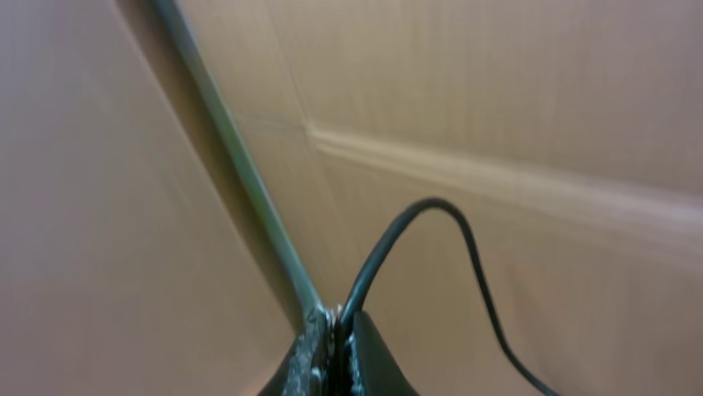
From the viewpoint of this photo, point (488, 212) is 231 mm away.
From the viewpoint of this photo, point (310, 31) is 249 mm away.
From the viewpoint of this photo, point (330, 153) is 321 mm away.
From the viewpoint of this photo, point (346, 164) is 312 mm away.
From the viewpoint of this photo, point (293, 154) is 374 mm away.
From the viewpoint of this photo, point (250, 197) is 556 mm away.
